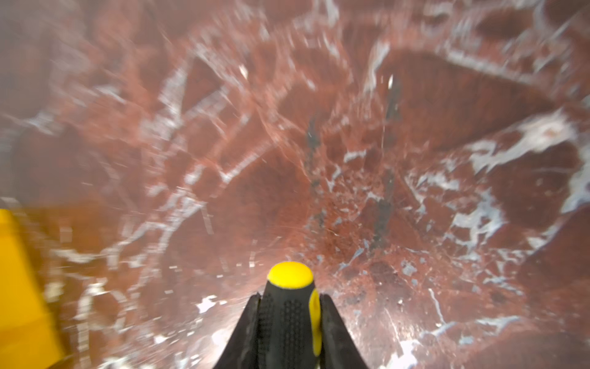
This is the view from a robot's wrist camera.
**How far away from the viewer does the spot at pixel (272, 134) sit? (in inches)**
5.9 in.

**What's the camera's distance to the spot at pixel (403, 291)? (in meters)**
0.130 m.

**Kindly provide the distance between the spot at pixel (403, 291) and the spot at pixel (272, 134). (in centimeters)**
13.0 cm.

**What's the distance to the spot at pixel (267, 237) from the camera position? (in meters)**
0.149 m.

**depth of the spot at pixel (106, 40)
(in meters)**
0.183 m.

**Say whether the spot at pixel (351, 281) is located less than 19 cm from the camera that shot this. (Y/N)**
Y.

